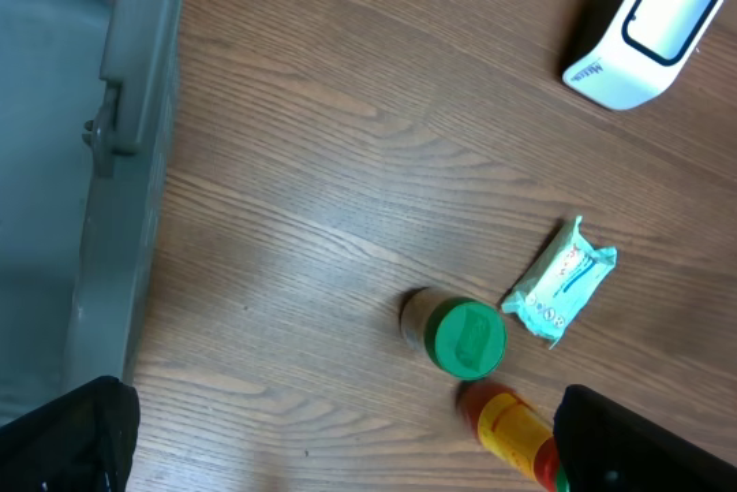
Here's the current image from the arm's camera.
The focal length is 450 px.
Along the gripper's pointing direction, the teal packet located at (552, 293) lies ahead of the fingertips by 12.1 in.
The lateral correction needed for the teal packet located at (552, 293) is to the right.
